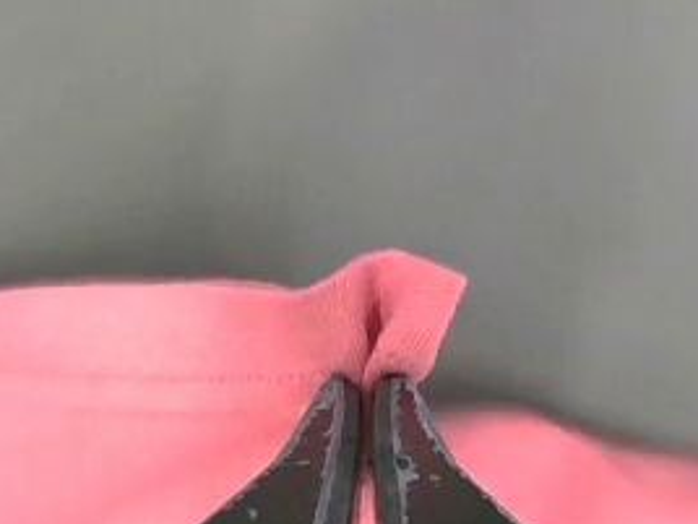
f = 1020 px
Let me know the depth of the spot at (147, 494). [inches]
Roughly 9.2 inches.
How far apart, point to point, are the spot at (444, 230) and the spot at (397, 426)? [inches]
Roughly 6.3 inches.
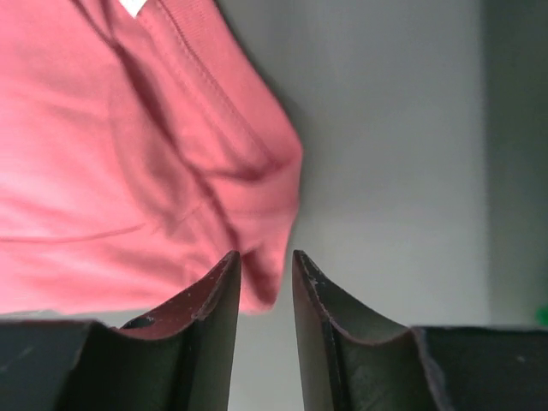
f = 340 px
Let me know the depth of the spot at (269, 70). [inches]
Roughly 5.4 inches.
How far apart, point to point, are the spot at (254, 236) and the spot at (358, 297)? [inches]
Roughly 2.9 inches.
